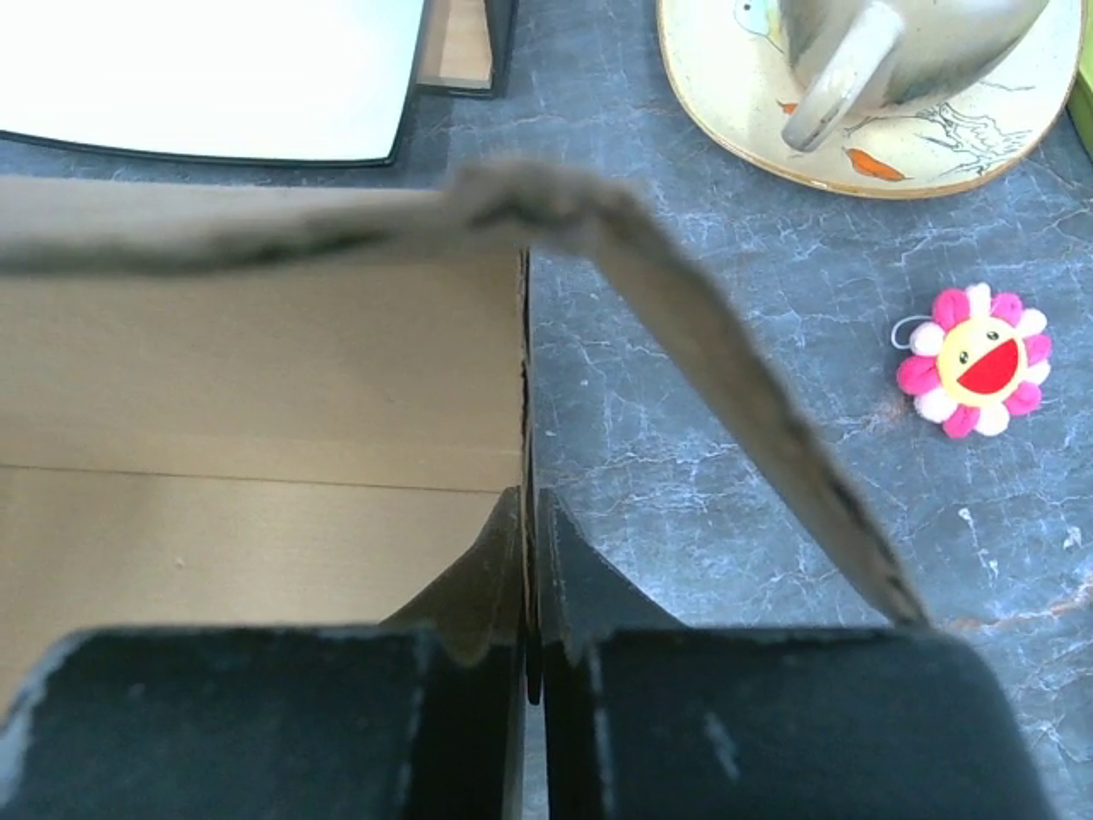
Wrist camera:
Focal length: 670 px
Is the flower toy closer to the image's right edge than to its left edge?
Yes
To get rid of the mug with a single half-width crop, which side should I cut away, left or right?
Right
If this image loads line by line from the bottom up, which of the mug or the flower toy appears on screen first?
The flower toy
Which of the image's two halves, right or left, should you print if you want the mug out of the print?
Left
